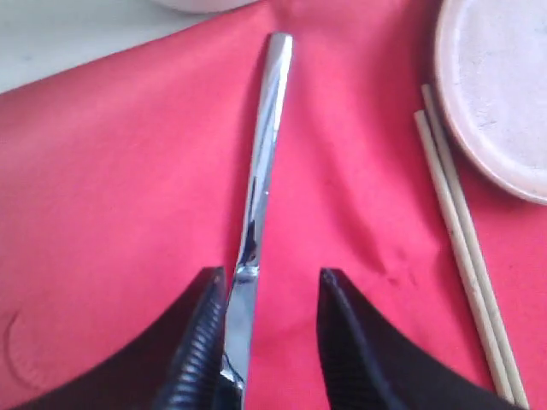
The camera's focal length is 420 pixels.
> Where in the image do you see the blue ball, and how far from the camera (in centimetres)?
Not in frame.
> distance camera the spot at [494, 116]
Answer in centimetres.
22.1
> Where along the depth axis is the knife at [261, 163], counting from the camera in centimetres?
20.1
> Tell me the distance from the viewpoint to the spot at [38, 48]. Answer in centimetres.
18.8
